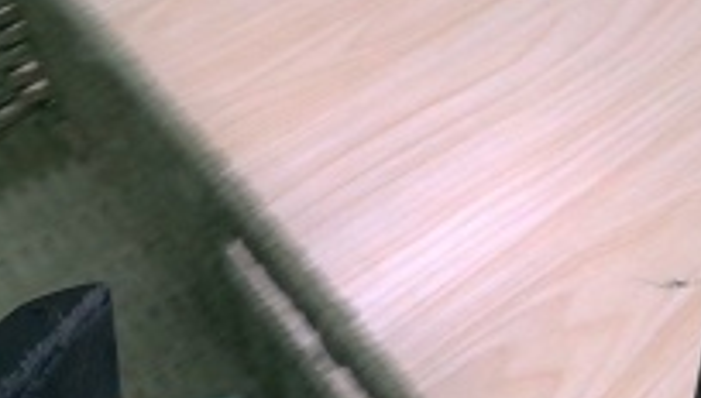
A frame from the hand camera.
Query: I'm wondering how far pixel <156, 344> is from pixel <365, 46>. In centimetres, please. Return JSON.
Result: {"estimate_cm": 18.5}
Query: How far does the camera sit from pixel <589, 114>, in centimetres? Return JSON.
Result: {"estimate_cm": 36.8}
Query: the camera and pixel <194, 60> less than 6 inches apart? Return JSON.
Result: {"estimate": false}
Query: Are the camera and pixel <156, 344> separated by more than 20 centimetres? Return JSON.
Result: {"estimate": true}
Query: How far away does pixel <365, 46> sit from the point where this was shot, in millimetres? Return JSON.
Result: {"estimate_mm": 381}
